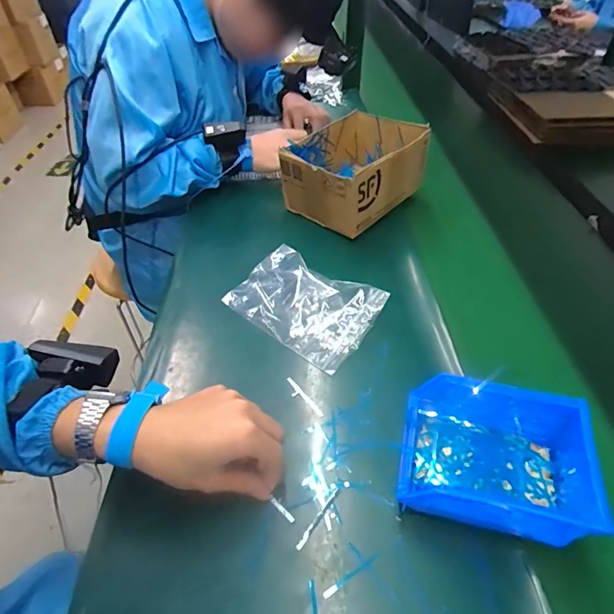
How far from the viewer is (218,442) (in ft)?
1.052

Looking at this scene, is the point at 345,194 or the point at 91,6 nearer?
the point at 345,194

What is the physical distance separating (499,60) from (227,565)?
4.493 ft

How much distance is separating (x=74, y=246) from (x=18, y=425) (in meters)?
1.973

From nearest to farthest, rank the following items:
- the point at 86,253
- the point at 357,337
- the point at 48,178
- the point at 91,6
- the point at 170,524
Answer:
the point at 170,524, the point at 357,337, the point at 91,6, the point at 86,253, the point at 48,178

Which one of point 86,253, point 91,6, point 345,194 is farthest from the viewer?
point 86,253

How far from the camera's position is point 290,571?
33.5cm

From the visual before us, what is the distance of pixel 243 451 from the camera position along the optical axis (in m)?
0.325

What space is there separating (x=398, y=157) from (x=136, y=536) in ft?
1.860

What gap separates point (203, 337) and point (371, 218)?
30.7 centimetres

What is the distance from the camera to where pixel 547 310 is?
0.631 metres

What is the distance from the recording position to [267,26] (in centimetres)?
70.0

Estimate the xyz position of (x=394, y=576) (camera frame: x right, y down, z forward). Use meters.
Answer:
(0.068, 0.211, 0.323)

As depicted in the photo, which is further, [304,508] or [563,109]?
[563,109]

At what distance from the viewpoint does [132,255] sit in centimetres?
86.0

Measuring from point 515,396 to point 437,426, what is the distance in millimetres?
74

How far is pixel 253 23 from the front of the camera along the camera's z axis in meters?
0.683

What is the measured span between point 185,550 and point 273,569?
0.077 m

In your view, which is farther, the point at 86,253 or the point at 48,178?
the point at 48,178

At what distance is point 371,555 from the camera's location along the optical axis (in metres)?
0.334

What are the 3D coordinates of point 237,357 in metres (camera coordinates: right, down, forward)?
(-0.084, 0.060, 0.496)

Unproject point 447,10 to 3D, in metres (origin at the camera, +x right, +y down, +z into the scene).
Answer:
(0.470, -0.991, 1.378)

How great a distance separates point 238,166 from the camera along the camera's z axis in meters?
0.743
